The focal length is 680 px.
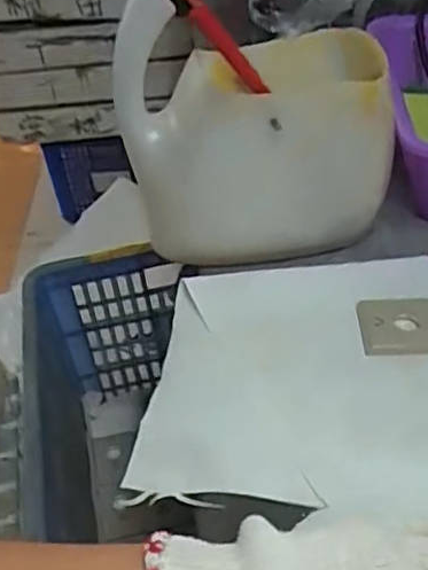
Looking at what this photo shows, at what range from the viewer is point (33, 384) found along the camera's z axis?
793mm

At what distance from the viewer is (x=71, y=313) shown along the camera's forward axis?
82.0cm

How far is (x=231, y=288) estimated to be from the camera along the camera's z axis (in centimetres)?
51.4

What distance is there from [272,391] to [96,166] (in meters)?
1.357

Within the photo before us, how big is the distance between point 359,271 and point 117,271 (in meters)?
0.346

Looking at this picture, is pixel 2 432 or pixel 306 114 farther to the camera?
pixel 2 432

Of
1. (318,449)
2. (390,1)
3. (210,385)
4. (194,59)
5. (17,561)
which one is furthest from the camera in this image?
(390,1)

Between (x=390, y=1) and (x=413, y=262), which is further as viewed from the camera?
(x=390, y=1)

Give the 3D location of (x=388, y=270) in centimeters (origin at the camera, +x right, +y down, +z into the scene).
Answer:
(13.5, -1.1, 52.1)

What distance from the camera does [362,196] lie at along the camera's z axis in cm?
52.2

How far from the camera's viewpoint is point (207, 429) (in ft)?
1.395

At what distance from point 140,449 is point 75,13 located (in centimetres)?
122.9

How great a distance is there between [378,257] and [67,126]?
1.217 meters

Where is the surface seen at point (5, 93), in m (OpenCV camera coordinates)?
(-0.475, -0.434, 1.603)

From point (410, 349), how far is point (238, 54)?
258 millimetres

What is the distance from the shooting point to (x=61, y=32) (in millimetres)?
1500

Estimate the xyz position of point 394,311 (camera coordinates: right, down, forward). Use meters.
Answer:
(0.132, 0.020, 0.491)

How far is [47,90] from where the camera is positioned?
5.247 ft

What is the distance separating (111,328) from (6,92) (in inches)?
37.81

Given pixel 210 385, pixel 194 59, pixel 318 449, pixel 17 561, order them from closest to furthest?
pixel 17 561 < pixel 318 449 < pixel 210 385 < pixel 194 59

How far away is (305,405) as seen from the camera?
1.389ft

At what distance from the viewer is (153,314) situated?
850 mm
